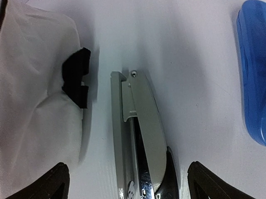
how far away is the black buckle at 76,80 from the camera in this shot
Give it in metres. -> 0.147 m.
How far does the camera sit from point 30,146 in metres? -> 0.109 m.
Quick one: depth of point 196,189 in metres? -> 0.080 m.
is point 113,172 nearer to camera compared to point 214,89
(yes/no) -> No.
